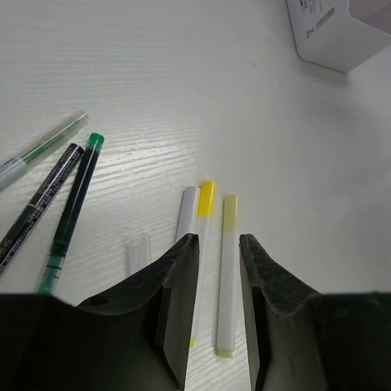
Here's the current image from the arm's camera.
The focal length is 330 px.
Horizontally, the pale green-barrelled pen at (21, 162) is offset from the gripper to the left.
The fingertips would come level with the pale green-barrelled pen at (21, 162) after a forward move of 0.060 m.
